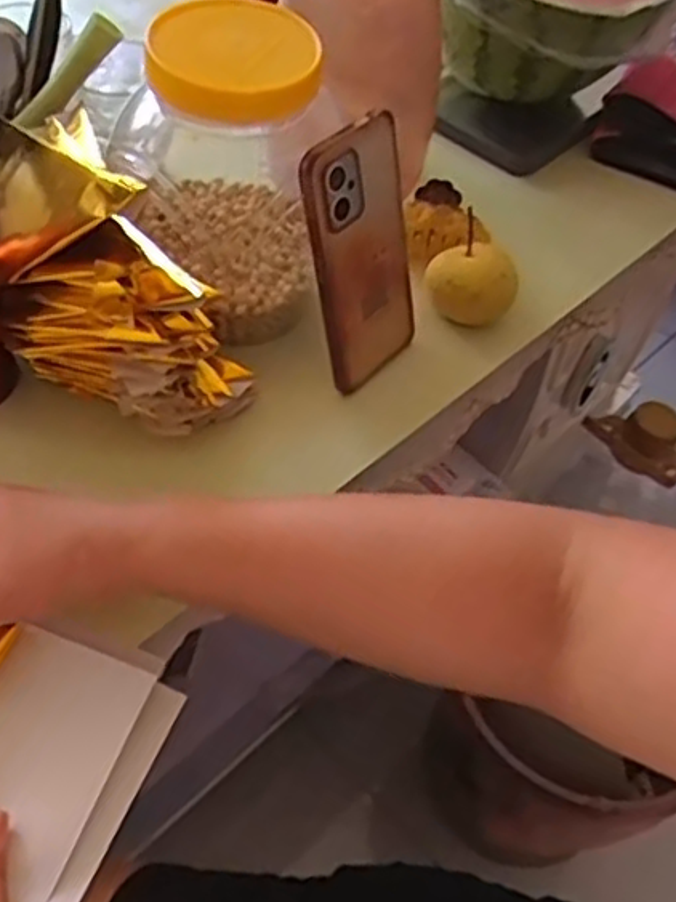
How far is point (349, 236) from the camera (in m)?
0.541
